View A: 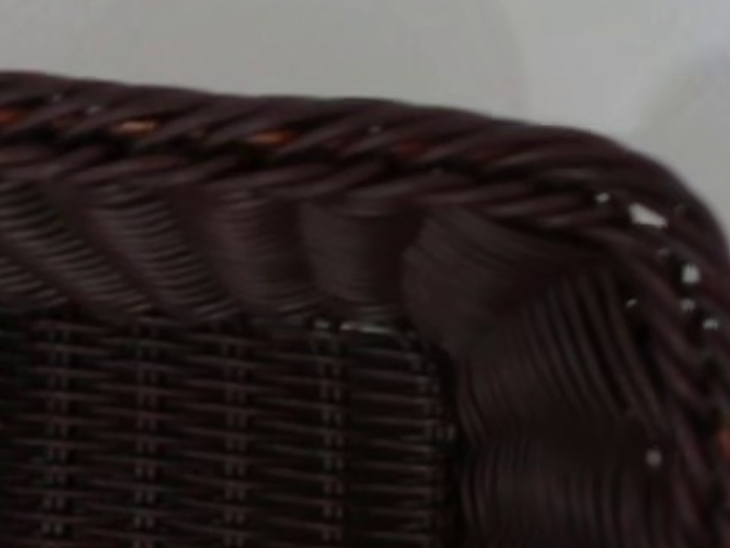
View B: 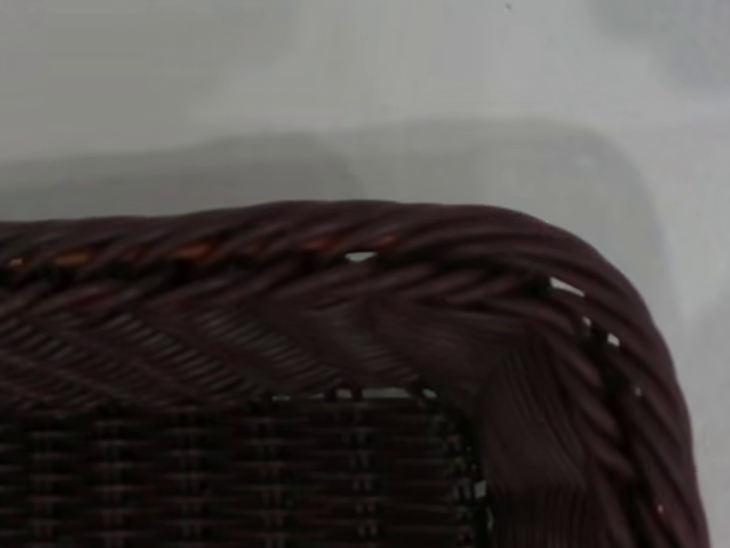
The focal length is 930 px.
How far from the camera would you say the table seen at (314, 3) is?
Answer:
Roughly 26.6 centimetres from the viewpoint.
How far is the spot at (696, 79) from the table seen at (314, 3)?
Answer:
approx 10.6 centimetres
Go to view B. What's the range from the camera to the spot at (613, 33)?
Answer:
Its depth is about 24.9 centimetres.
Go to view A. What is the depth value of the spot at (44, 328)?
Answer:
Its depth is about 23.6 centimetres.
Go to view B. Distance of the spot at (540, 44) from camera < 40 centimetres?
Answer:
Yes.
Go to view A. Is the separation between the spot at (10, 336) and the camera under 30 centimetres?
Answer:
Yes.
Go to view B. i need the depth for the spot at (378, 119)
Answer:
Maybe 25.8 centimetres.
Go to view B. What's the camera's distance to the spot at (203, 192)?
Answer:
Around 26.5 centimetres.
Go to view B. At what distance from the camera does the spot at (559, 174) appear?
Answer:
Close to 24.7 centimetres.
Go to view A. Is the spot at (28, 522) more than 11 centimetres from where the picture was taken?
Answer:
Yes.
